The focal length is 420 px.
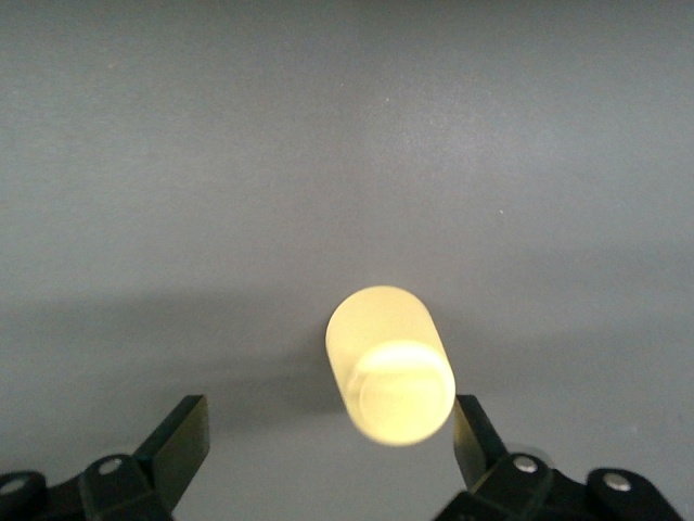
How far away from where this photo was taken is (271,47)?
0.267 meters

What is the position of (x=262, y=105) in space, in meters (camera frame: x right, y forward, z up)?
(-0.056, 0.272, 0.102)

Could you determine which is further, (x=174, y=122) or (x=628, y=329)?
(x=628, y=329)

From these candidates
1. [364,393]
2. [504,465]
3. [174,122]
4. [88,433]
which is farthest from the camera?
[88,433]

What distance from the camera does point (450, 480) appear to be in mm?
320

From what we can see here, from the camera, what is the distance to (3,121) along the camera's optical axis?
26.2 cm

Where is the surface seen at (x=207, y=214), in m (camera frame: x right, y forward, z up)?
(-0.095, 0.279, 0.032)

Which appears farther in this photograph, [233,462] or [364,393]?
[233,462]

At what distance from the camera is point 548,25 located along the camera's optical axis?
0.277m

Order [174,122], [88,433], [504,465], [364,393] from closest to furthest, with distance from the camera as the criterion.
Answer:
[504,465]
[364,393]
[174,122]
[88,433]

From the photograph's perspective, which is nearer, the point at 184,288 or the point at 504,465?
the point at 504,465

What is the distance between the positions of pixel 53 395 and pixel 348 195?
247mm

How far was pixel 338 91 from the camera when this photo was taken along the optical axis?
10.79 inches

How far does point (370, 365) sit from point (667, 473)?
0.969ft

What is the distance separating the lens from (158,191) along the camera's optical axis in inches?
10.82

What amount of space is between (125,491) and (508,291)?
0.267 m

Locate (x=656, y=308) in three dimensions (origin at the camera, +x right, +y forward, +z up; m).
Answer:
(0.230, 0.312, -0.035)

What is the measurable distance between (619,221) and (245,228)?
0.265 metres

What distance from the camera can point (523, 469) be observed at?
4.03 inches

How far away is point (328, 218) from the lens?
0.935 feet

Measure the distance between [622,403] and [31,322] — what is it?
43.3 cm

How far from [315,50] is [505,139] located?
14.1 centimetres

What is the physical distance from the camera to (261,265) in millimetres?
286
